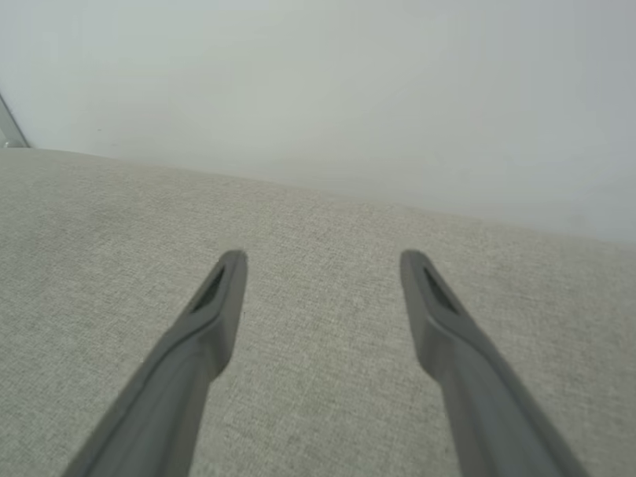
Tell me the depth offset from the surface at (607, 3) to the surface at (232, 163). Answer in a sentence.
The difference in camera distance, the surface at (232, 163) minus the surface at (607, 3), is 28.7 cm.
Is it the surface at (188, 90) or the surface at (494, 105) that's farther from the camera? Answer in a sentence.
Of the surface at (188, 90) and the surface at (494, 105), the one with the larger depth is the surface at (188, 90).
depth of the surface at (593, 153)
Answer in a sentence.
The z-distance from the camera to the surface at (593, 153) is 38.4 cm.
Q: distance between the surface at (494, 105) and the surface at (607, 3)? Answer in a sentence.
The surface at (494, 105) and the surface at (607, 3) sit about 12.1 cm from each other.
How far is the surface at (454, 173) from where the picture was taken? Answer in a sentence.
In this image, the depth of the surface at (454, 173) is roughly 45.8 cm.
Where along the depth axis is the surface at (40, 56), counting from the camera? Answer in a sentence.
From where the picture was taken, the surface at (40, 56) is about 65.2 cm away.
